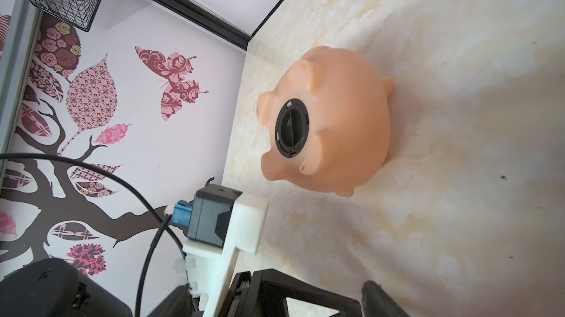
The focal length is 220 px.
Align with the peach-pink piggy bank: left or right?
Right, as far as I can tell.
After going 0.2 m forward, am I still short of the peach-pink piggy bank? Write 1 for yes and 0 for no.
0
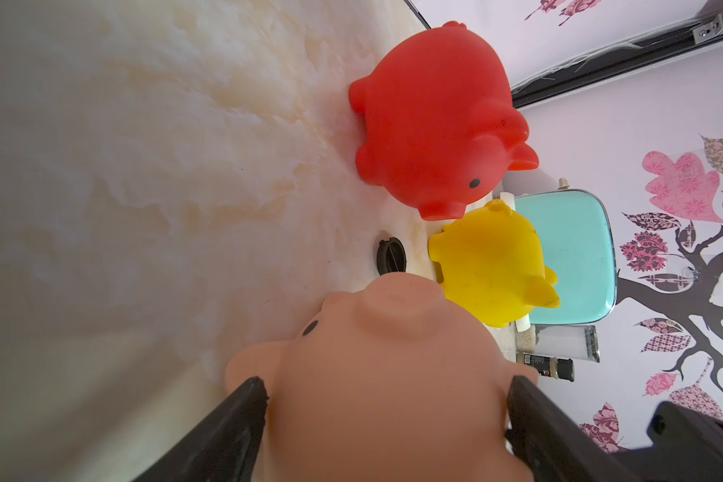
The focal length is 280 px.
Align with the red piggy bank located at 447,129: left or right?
Right, as far as I can tell.
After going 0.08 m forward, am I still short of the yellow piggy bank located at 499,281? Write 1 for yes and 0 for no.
1
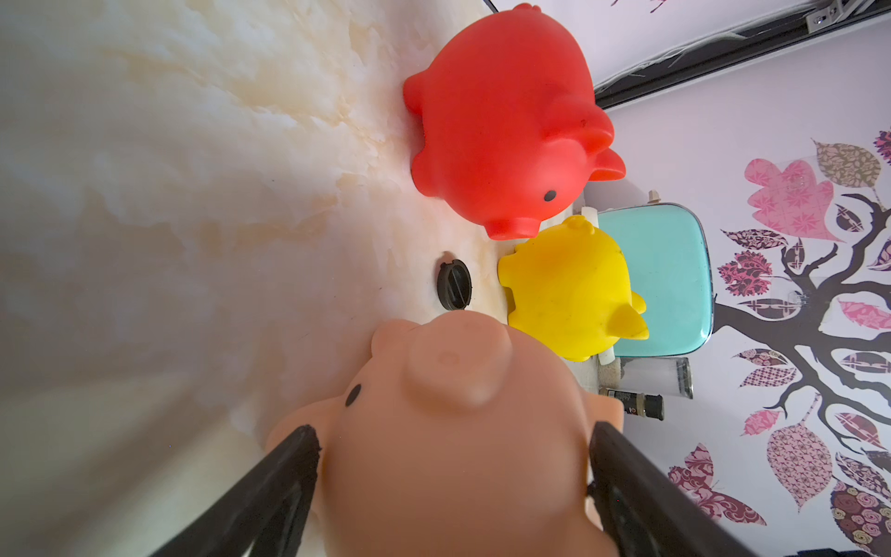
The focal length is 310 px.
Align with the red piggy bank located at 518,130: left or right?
Right, as far as I can tell.
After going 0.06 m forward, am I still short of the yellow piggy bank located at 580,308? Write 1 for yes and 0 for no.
1
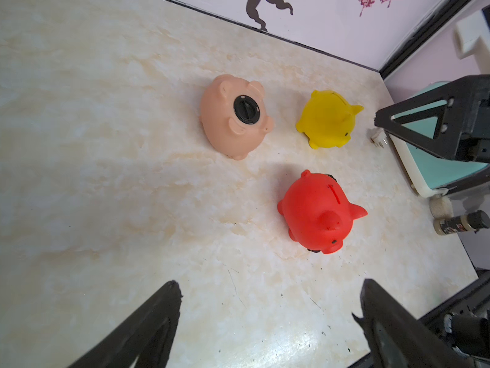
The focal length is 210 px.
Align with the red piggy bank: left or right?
Right, as far as I can tell.
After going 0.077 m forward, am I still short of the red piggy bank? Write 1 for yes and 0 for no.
1
